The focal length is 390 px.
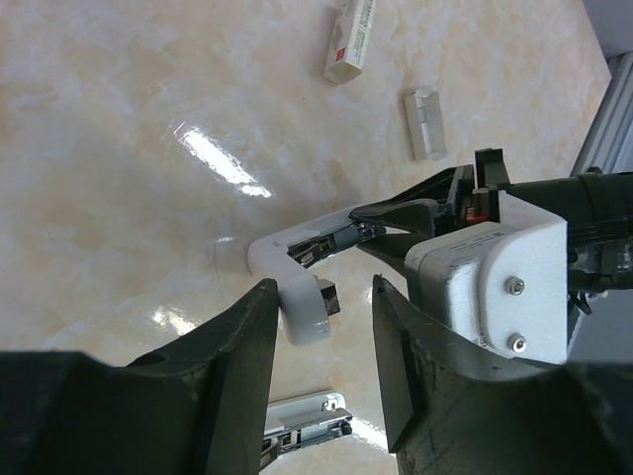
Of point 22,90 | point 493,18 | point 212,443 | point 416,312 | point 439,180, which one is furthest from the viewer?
point 493,18

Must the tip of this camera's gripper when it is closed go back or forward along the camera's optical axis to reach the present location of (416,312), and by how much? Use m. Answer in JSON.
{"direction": "back", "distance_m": 0.044}

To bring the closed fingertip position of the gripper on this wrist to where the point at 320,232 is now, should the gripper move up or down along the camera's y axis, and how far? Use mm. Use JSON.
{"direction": "up", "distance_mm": 23}

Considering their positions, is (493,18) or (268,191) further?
(493,18)

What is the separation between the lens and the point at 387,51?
31.3 cm

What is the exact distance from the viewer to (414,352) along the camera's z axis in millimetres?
80

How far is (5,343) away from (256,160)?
0.167m

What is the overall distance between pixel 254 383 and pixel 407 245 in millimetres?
162

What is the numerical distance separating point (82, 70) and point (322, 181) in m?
0.159

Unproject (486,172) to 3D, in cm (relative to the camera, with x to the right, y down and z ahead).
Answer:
(8.3, -3.3, 19.5)

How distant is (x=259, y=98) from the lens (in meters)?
0.254

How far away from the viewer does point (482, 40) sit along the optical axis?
14.98 inches

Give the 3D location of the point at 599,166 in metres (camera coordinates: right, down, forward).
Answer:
(0.387, -0.099, 0.532)

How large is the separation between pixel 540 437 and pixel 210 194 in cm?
22.6

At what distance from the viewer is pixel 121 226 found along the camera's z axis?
21.3 cm

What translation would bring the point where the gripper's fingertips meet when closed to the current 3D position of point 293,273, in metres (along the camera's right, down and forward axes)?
(-0.013, -0.004, 0.020)

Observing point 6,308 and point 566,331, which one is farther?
point 6,308

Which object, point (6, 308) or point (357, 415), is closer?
point (6, 308)

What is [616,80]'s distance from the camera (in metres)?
0.559

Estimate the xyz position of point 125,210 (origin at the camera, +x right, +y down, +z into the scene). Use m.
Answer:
(-0.109, -0.015, 0.214)

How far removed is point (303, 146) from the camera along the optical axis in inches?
10.81

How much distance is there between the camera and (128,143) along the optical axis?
0.213 metres

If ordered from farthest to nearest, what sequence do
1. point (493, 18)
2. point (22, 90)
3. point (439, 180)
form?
point (493, 18)
point (439, 180)
point (22, 90)

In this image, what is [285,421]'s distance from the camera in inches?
10.05

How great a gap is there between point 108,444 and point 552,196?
195 millimetres

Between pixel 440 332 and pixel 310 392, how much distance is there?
0.725 feet

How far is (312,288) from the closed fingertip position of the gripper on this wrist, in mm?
9
